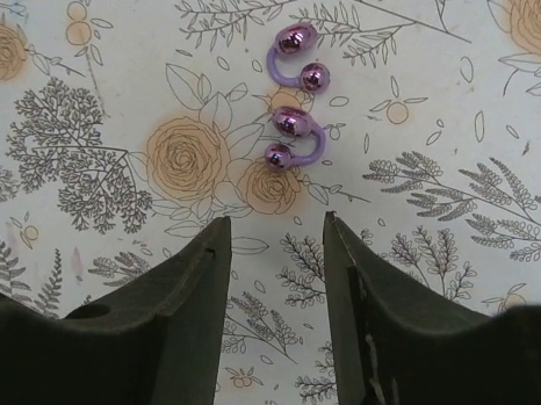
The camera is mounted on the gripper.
How close are the fingertips to the shiny purple earbud at pixel (295,37), distance-wise in centimeters? Leave out the unit.
8.2
